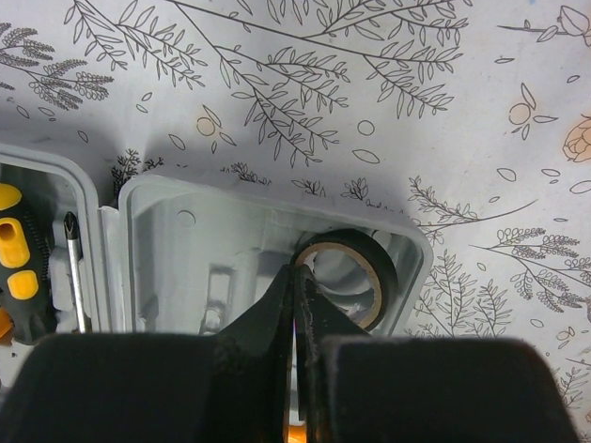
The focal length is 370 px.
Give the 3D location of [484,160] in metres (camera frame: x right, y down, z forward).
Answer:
(0.073, -0.024, 0.142)

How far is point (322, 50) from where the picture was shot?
128 millimetres

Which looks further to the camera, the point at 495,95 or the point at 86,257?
the point at 86,257

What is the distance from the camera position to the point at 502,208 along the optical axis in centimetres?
15.1

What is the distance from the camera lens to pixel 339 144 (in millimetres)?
144

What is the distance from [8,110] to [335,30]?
0.13 metres

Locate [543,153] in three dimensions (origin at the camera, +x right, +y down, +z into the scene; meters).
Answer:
(0.095, -0.026, 0.139)

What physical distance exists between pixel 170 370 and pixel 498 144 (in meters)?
0.14

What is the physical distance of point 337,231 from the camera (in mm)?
149

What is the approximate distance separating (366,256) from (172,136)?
0.297 ft

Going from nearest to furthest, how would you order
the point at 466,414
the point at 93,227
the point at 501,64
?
the point at 466,414, the point at 501,64, the point at 93,227

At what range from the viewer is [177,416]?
0.03 meters

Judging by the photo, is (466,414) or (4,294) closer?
(466,414)

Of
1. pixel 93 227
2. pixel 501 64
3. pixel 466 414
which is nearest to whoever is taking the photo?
pixel 466 414

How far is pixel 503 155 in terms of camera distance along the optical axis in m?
0.14

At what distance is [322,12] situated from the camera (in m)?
0.12

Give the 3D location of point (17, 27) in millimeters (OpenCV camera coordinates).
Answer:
(-101, -70, 134)

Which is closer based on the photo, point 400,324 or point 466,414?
point 466,414

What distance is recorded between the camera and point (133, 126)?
5.82 inches

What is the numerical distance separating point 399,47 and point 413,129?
0.096 feet

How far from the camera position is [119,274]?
0.16m

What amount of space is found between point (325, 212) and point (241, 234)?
4.4 cm

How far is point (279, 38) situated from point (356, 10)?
0.03 m
